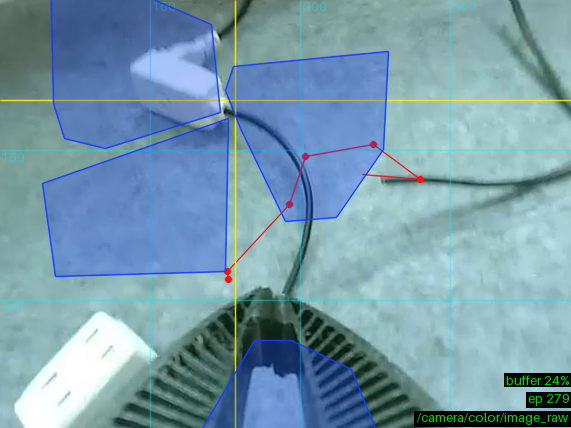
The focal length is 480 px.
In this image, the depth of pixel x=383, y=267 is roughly 23 cm.
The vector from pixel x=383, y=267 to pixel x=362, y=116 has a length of 10 cm.
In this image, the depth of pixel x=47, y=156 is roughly 31 cm.
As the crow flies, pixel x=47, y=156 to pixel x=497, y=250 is 27 cm.
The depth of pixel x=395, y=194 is 25 cm.
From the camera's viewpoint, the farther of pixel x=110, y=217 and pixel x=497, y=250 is pixel x=110, y=217.
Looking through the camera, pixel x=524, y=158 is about 25 cm away.
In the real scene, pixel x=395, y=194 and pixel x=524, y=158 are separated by 7 cm, point to point.
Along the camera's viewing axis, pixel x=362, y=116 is 28 cm out.
